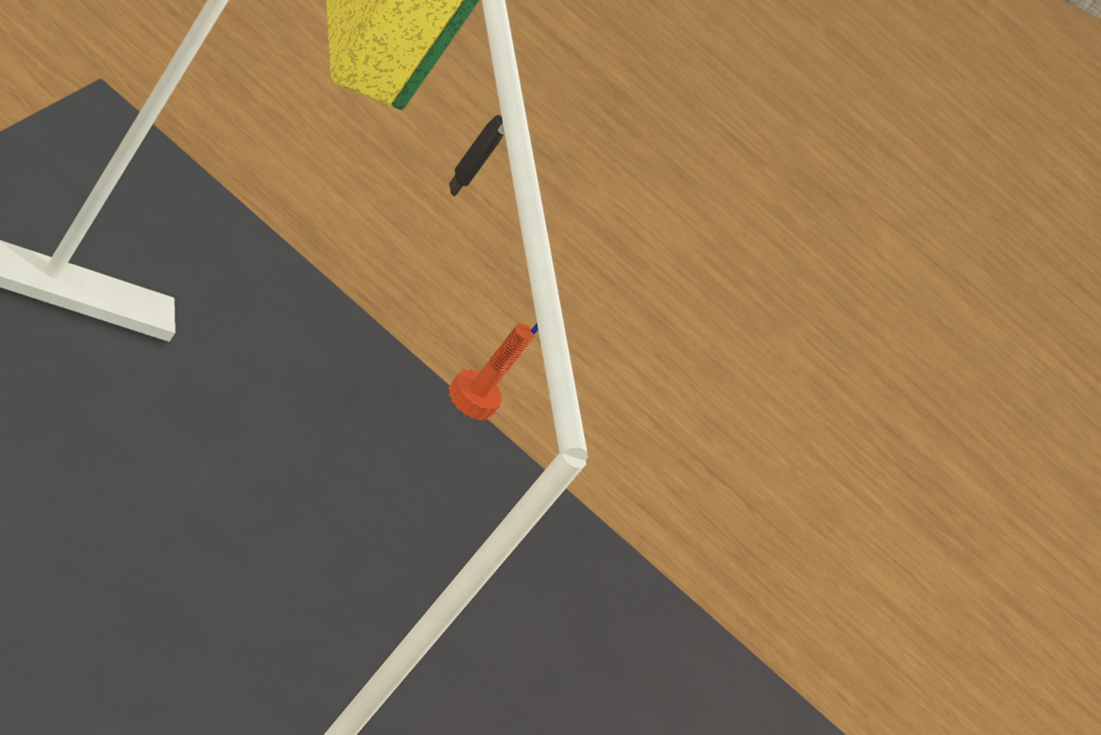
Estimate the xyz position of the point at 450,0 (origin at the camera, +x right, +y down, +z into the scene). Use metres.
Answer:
(-0.045, -0.164, 1.107)

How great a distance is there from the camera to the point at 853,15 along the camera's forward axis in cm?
390.3

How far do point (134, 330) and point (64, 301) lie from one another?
47 mm

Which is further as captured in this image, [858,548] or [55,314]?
[858,548]

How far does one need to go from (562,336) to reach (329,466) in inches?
25.47

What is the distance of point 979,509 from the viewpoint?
3.127 m

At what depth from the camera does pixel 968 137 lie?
12.576ft

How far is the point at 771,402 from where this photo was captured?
9.950 feet

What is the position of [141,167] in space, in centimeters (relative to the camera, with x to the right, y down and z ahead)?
(-26.3, -12.9, 159.0)

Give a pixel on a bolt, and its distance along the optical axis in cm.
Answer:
(482, 385), 89.5 cm

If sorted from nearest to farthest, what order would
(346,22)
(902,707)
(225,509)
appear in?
(346,22) → (225,509) → (902,707)

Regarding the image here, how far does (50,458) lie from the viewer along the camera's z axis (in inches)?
54.04

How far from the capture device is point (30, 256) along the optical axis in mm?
1456

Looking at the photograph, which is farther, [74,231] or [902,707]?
[902,707]

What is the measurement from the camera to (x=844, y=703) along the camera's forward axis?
271.0cm

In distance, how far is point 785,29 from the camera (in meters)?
3.740

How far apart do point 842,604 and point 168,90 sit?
1620 mm

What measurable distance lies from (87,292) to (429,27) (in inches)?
16.70
